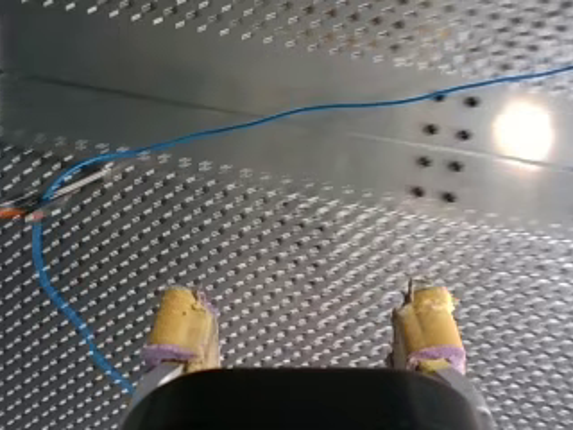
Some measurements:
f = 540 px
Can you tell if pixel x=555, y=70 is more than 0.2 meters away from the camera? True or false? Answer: True
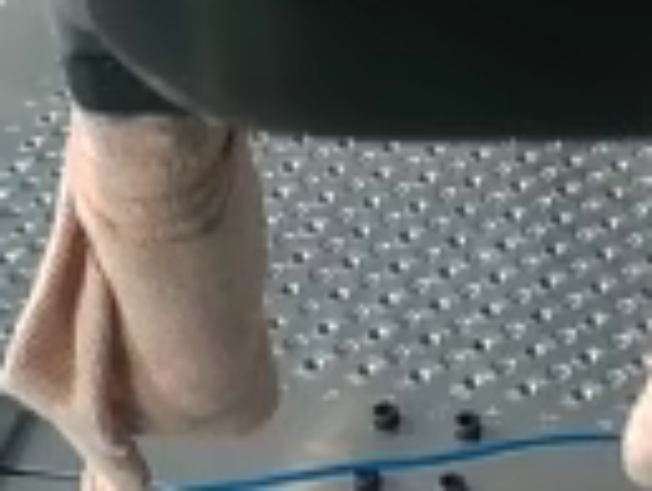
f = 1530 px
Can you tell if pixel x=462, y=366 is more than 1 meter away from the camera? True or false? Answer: False
